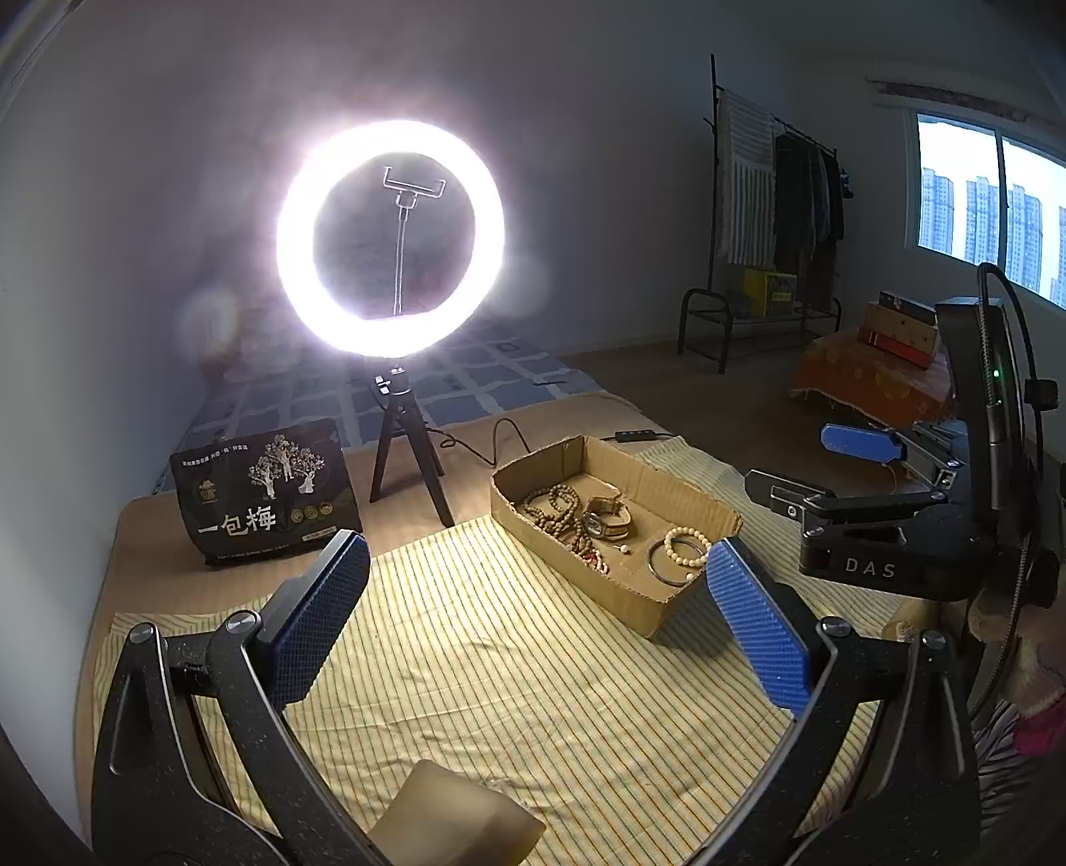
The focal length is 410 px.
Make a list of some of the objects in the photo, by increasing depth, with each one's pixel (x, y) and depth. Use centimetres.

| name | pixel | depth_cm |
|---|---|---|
| striped towel | [462, 651] | 33.3 |
| black snack bag | [287, 491] | 42.4 |
| ring light | [401, 336] | 43.3 |
| beaded bracelet | [567, 526] | 48.2 |
| cardboard box | [658, 501] | 49.6 |
| striped towel | [746, 134] | 151.7 |
| dark hanging clothes | [833, 174] | 165.7 |
| dark hanging clothes | [822, 210] | 167.7 |
| dark hanging clothes | [794, 216] | 173.9 |
| dark hanging clothes | [817, 289] | 203.0 |
| metal clothes rack | [735, 328] | 235.3 |

